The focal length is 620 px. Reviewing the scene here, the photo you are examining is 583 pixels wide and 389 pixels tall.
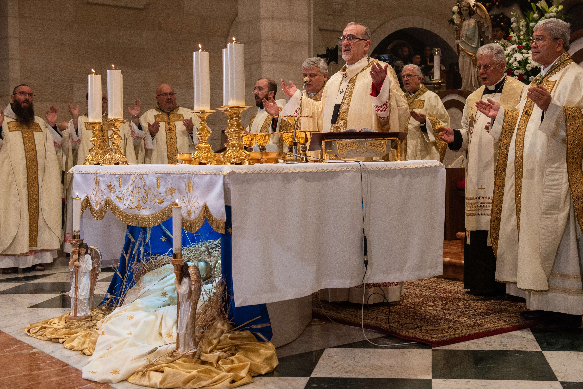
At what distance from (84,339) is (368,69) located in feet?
8.69

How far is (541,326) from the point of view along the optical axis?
3930mm

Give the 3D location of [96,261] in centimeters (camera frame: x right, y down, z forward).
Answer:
(-128, 44, 404)

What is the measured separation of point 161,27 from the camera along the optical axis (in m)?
9.96

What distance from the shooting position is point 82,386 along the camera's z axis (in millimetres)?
2920

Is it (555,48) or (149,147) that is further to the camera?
(149,147)

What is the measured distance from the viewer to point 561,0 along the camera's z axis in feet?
22.6

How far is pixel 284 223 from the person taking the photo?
10.0 ft

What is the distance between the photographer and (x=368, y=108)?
442 centimetres

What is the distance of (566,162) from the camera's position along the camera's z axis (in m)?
3.88

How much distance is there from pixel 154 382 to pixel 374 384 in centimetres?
103

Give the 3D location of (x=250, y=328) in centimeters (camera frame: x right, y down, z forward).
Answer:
(-22, 73, 334)

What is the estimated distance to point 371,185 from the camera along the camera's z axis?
337cm

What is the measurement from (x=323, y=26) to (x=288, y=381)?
10.2m

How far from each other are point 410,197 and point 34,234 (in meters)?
4.66

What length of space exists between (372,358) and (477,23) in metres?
5.92

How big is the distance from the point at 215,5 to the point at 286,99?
11.2ft

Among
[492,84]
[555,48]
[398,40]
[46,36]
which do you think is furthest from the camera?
[398,40]

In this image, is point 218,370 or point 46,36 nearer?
point 218,370

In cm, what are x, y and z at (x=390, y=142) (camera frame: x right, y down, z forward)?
(57, -30, 350)

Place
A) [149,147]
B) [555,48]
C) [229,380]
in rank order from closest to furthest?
[229,380] < [555,48] < [149,147]

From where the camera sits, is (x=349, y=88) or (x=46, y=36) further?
(x=46, y=36)

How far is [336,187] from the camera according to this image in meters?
3.26
